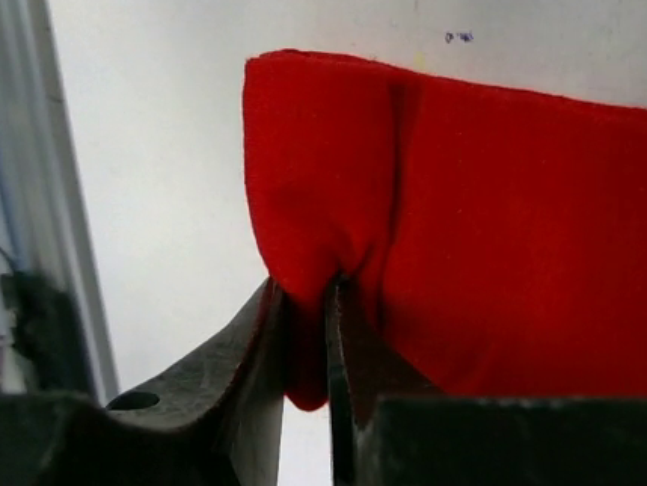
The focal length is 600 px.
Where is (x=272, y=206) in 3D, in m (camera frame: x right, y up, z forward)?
(-0.011, 0.008, 0.133)

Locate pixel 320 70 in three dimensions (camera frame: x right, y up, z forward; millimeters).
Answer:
(-1, 37, 124)

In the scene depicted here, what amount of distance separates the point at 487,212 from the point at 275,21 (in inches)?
3.04

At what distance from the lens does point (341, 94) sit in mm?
123

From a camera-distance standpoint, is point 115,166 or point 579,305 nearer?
point 579,305

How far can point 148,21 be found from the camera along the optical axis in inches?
7.39

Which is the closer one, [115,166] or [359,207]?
[359,207]

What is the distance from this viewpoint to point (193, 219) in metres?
0.205

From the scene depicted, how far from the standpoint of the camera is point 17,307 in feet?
1.017

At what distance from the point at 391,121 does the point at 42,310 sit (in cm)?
23.5

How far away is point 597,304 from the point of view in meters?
0.109

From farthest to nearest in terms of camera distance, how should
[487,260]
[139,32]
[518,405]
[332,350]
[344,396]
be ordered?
[139,32] > [487,260] > [332,350] > [344,396] > [518,405]

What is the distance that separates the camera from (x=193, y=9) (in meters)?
0.171

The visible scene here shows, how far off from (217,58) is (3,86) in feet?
0.506

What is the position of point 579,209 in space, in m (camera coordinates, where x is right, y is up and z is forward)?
(0.046, 0.006, 0.106)

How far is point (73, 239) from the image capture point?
27.3cm

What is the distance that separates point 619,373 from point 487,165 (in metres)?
0.046

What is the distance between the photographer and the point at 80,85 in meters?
0.228

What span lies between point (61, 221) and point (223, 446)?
23.8 centimetres

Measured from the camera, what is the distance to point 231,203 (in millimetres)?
188

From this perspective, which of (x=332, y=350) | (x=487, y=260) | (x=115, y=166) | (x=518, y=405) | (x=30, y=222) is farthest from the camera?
(x=30, y=222)

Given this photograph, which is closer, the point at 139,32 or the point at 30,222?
the point at 139,32

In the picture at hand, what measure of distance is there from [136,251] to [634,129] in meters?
0.190
